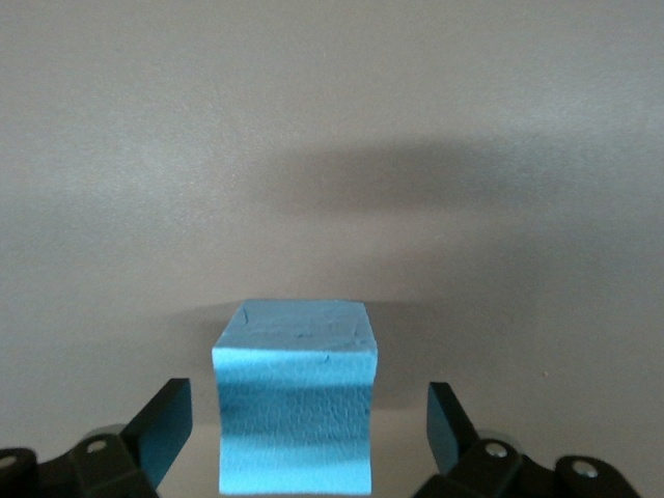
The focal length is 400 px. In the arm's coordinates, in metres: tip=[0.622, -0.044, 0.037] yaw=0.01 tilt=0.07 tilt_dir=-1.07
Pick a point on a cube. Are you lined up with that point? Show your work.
Cube: pixel (296, 410)
Spot straight below the gripper: (310, 405)
Gap right in the image ≈ -0.003 m
Gap up in the image ≈ 0.014 m
Image right, in the arm's axes = (cos(yaw), sin(yaw)) = (cos(0.01), sin(0.01)) = (1.000, 0.010)
Image up, in the arm's axes = (-sin(yaw), cos(yaw)) = (-0.010, 1.000)
Move = gap right · image right + gap up · image up = -0.003 · (1.000, 0.010) + 0.014 · (-0.010, 1.000) = (-0.003, 0.014) m
Target = tip + move = (0.622, -0.044) + (-0.003, 0.014) = (0.619, -0.030) m
Length of the move = √((-0.003)² + 0.014²) = 0.014 m
Lined up (within 0.02 m)? 0.014 < 0.02, so yes
